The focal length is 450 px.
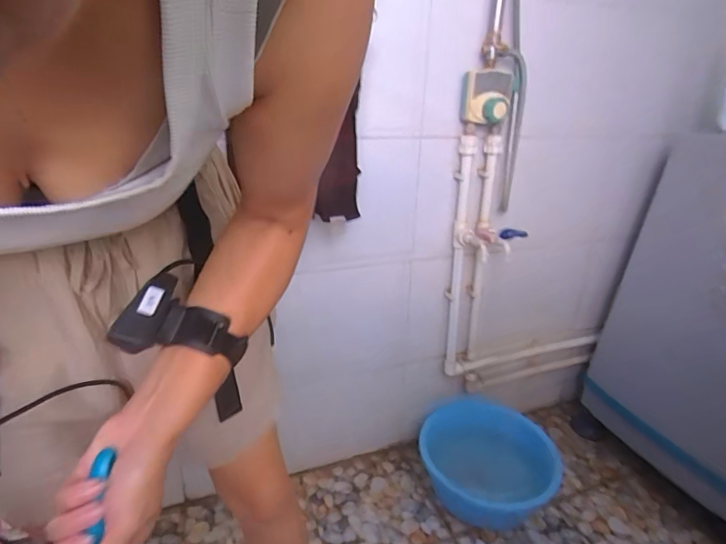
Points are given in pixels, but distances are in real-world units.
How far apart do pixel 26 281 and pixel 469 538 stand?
109.5 centimetres

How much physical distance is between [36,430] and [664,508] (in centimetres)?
138.4

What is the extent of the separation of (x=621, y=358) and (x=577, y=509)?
1.421ft

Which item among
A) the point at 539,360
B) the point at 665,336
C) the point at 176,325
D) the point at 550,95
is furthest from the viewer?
the point at 550,95

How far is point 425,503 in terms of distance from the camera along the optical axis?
118.5 centimetres

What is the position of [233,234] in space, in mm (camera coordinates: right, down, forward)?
(-119, -34, 416)

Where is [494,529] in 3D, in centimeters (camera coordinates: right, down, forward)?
(32.8, 64.6, 113.1)

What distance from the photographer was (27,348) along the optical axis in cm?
44.8

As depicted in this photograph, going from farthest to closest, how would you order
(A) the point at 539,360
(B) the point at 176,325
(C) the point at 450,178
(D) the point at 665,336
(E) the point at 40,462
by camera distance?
1. (A) the point at 539,360
2. (D) the point at 665,336
3. (C) the point at 450,178
4. (E) the point at 40,462
5. (B) the point at 176,325

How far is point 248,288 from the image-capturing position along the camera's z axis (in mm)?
402

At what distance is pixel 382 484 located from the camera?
49.05 inches

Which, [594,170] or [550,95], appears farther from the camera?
[550,95]

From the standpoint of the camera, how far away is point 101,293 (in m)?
0.445

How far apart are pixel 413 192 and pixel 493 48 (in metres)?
0.347

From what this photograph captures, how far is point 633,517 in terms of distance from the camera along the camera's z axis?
1150mm

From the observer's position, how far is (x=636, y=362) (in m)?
1.274

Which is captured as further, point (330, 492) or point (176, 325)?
point (330, 492)

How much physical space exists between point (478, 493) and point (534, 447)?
0.200m

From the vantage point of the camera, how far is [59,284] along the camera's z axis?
1.375 feet

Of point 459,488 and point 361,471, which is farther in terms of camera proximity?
point 361,471

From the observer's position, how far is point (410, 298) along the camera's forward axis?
1.228 meters

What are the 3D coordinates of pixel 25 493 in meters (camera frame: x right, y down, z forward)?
(-0.366, 0.240, 0.490)

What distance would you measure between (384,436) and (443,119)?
0.906 m
